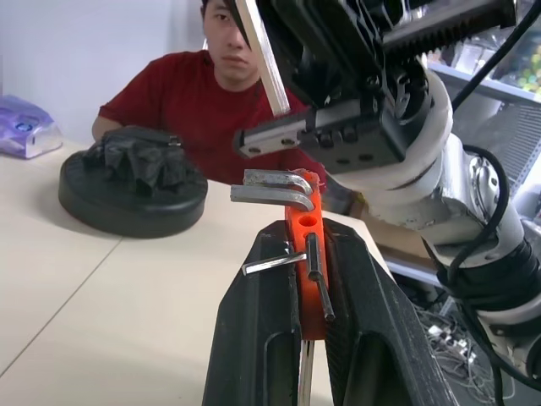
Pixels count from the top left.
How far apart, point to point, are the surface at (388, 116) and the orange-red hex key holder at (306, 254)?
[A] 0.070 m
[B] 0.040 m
[A]
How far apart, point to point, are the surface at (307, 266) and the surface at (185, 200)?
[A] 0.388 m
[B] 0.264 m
[A]
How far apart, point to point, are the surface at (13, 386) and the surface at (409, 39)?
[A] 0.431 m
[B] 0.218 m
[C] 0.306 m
[C]
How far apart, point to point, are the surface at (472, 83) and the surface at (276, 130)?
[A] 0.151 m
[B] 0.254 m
[A]
